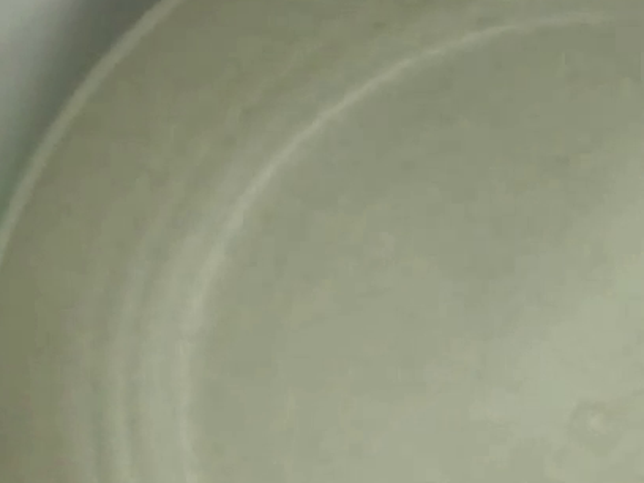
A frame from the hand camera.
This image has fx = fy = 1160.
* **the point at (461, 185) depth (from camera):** 24 centimetres
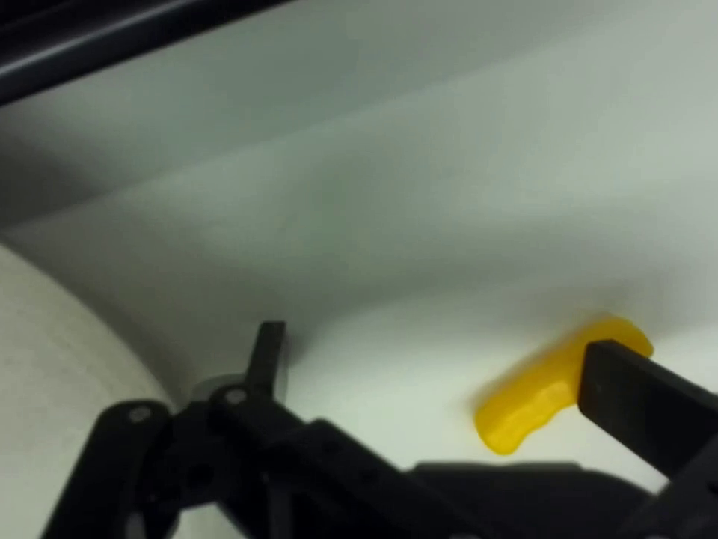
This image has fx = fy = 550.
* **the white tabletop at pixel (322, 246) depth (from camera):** 16 centimetres
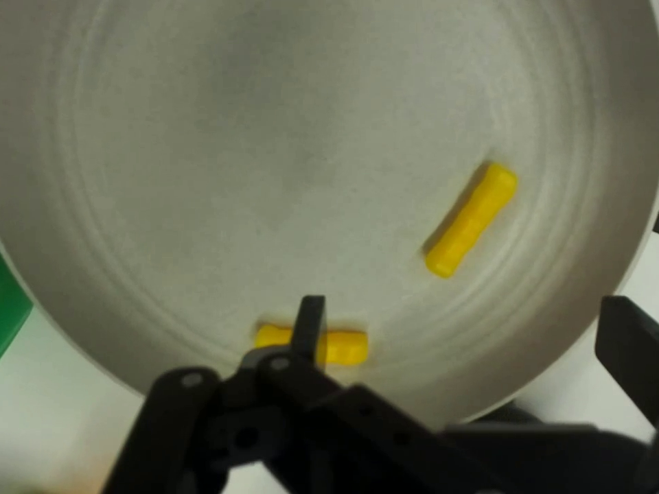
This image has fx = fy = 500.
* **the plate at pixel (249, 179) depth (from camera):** 21 centimetres
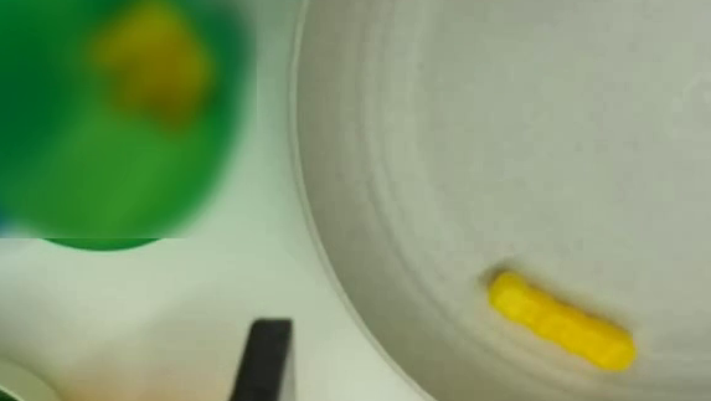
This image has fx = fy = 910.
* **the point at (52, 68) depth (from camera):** 28 centimetres
